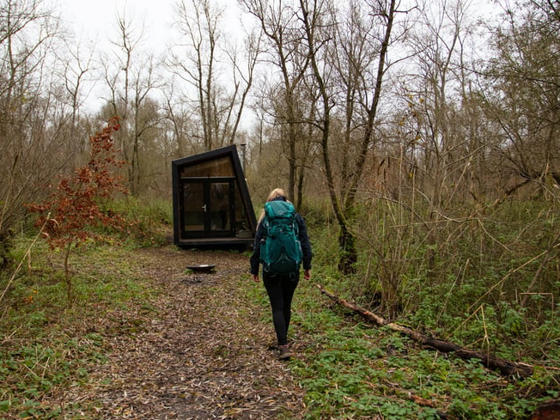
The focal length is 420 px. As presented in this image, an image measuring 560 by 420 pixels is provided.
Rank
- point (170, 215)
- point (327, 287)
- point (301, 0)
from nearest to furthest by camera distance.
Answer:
point (327, 287)
point (301, 0)
point (170, 215)

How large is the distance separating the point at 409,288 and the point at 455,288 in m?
0.60

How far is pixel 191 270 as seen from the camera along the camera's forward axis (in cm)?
1031

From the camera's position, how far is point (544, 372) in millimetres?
3532

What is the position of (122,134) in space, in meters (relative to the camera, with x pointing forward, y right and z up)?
(28.06, -10.64, 5.10)

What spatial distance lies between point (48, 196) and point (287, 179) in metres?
15.4

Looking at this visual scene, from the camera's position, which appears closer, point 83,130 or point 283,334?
point 283,334

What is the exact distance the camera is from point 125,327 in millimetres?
5652

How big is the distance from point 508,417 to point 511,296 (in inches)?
104

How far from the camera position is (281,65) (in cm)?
1313

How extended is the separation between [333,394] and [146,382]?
1.87 metres

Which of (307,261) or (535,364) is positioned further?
(307,261)

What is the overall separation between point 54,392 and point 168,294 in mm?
4198

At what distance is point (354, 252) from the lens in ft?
29.1

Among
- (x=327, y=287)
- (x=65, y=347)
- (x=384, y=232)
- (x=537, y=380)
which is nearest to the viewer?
(x=537, y=380)

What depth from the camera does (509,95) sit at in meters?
9.11

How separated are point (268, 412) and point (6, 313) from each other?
136 inches

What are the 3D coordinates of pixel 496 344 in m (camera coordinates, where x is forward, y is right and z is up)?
(4.46, 2.29, -1.43)

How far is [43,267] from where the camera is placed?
7.90m

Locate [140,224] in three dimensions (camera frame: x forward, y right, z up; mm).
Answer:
(15393, -5166, -539)

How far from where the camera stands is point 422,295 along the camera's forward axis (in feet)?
18.3

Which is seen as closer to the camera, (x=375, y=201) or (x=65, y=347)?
(x=65, y=347)

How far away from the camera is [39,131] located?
572 cm
